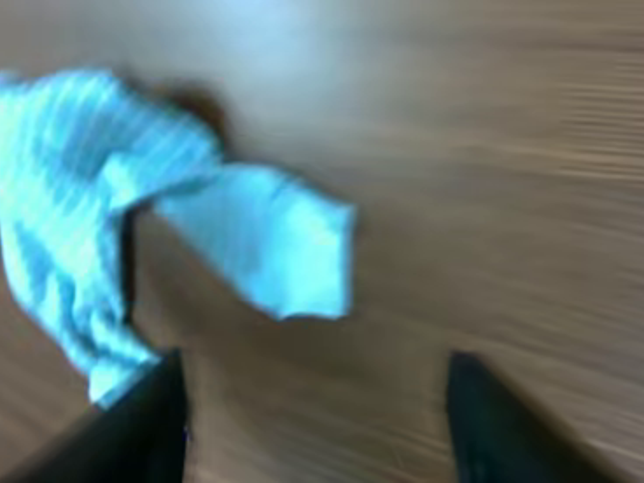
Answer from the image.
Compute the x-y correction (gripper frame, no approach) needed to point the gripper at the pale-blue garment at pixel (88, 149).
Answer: The alignment correction needed for the pale-blue garment at pixel (88, 149) in gripper coordinates is 5.6 in left and 2.2 in down.
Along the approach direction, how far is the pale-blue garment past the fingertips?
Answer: Projected onto the approach axis, the distance from the fingertips to the pale-blue garment comes to 9.0 in.
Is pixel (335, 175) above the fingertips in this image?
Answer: Yes.
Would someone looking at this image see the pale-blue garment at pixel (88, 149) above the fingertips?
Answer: Yes.
